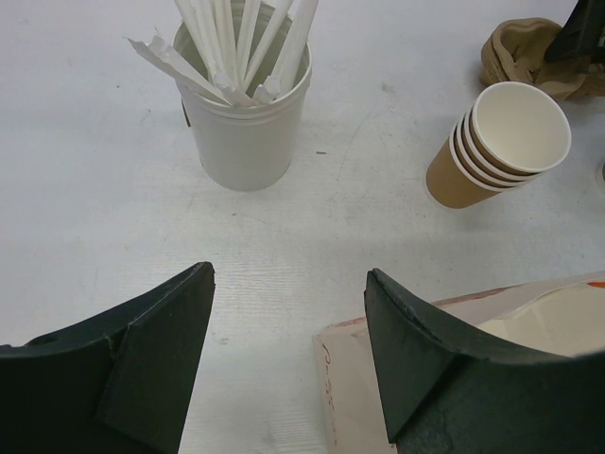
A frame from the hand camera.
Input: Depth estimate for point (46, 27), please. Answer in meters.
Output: approx. 0.442 m
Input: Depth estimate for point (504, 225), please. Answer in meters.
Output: approx. 0.430 m
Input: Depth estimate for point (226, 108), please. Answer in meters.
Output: approx. 0.263 m
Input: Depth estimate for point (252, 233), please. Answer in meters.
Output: approx. 0.395 m
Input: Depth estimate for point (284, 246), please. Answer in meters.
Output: approx. 0.395 m
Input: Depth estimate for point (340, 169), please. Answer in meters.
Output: approx. 0.428 m
